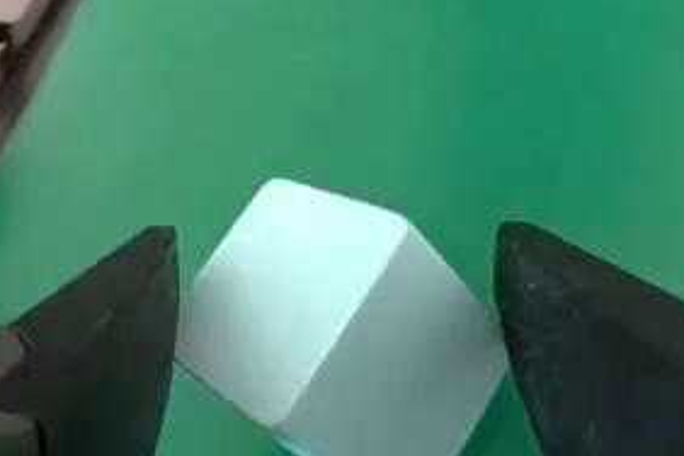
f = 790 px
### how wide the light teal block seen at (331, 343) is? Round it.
about 3 cm

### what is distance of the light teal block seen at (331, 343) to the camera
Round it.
about 9 cm

